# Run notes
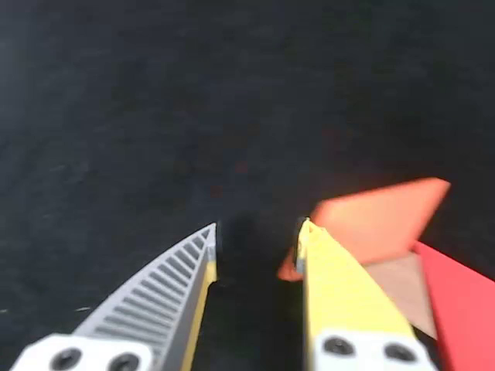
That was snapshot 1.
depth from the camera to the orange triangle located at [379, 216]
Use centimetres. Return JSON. {"answer_cm": 13.4}
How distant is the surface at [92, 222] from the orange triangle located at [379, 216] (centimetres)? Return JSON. {"answer_cm": 10.7}
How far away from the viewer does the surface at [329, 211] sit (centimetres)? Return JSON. {"answer_cm": 13.1}
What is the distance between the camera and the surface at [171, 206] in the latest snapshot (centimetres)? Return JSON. {"answer_cm": 13.3}
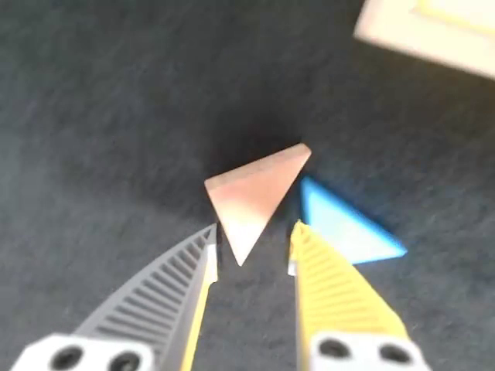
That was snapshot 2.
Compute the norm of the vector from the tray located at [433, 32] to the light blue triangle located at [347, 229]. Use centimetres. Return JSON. {"answer_cm": 6.5}
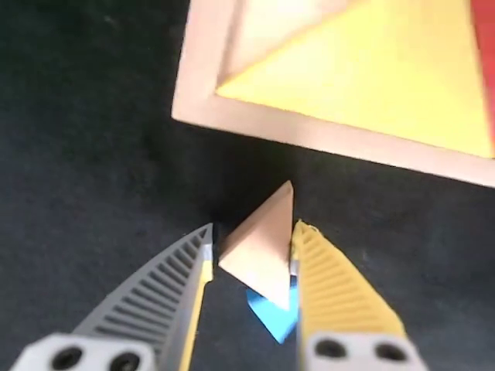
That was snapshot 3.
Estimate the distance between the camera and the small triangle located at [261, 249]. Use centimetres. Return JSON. {"answer_cm": 11.6}
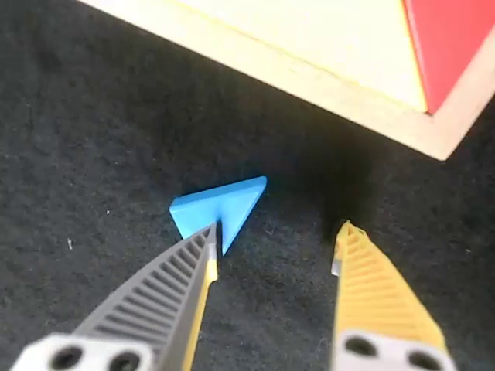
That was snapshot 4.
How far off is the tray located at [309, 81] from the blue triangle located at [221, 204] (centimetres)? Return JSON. {"answer_cm": 5.1}
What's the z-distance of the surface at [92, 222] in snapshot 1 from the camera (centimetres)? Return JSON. {"answer_cm": 13.0}
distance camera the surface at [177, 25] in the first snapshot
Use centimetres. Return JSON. {"answer_cm": 13.3}
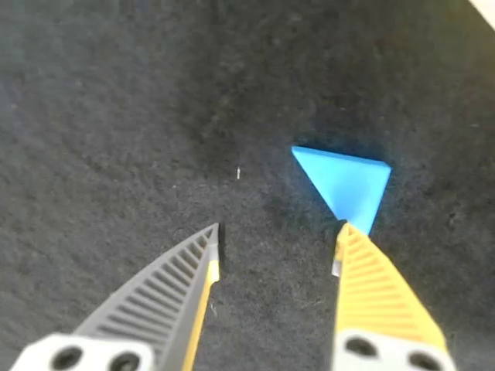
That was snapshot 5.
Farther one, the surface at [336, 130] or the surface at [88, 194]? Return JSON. {"answer": "surface at [88, 194]"}
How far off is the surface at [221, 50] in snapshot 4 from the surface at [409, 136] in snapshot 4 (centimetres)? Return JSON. {"answer_cm": 6.3}
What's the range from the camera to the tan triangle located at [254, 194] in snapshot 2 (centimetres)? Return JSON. {"answer_cm": 11.5}
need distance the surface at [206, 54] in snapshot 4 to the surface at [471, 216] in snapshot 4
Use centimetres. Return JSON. {"answer_cm": 10.1}
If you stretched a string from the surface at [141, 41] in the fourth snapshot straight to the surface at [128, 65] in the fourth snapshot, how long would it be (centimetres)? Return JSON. {"answer_cm": 0.9}
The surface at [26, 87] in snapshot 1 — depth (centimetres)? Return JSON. {"answer_cm": 12.7}
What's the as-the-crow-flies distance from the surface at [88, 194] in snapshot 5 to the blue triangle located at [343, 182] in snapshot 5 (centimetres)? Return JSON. {"answer_cm": 10.4}
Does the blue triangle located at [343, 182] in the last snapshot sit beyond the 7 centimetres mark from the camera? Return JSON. {"answer": true}
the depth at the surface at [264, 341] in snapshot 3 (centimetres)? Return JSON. {"answer_cm": 15.9}
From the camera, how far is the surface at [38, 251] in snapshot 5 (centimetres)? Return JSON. {"answer_cm": 16.4}
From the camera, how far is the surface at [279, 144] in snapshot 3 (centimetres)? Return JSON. {"answer_cm": 11.2}
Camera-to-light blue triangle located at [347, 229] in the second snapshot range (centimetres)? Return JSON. {"answer_cm": 12.3}
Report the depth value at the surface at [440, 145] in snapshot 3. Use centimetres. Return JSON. {"answer_cm": 11.6}
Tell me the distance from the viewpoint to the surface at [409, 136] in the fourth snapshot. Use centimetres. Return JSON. {"answer_cm": 10.8}
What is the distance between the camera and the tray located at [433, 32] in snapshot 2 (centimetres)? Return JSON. {"answer_cm": 9.5}
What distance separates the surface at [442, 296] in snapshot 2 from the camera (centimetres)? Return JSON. {"answer_cm": 14.6}
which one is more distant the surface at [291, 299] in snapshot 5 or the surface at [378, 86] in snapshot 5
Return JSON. {"answer": "surface at [291, 299] in snapshot 5"}
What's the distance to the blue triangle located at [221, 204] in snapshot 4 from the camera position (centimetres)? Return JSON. {"answer_cm": 12.6}
